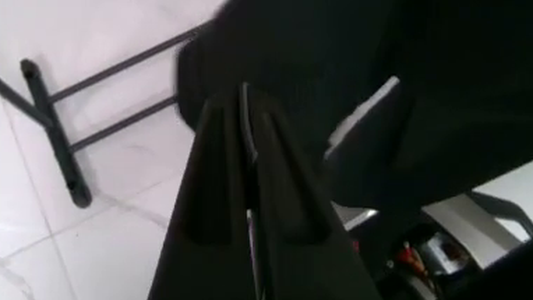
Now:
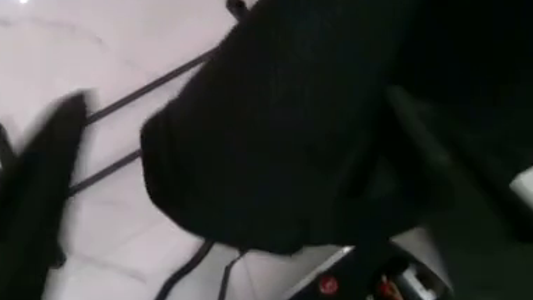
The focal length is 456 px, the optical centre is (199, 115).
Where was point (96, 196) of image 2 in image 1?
[121, 142]
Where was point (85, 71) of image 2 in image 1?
[120, 17]
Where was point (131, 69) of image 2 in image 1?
[167, 16]
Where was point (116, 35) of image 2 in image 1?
out of view
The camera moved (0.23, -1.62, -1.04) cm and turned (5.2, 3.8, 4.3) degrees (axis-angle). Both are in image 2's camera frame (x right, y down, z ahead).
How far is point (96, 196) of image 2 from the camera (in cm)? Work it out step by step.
Match in image 1: (121, 142)
Lens distortion: small
With the camera's turn undone = (121, 142) rotated by (-5.2, -3.8, -4.3) degrees = (92, 192)
Parallax in x = 92 - 96 = -4 px, too small to triangulate
Depth by eye ≈ 106.0 cm
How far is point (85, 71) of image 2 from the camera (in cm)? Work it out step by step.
Match in image 1: (120, 17)
Lens distortion: small
With the camera's turn undone = (120, 17) rotated by (-5.2, -3.8, -4.3) degrees = (84, 66)
Parallax in y = 66 - 71 = -5 px, too small to triangulate
Depth by eye ≈ 118.8 cm
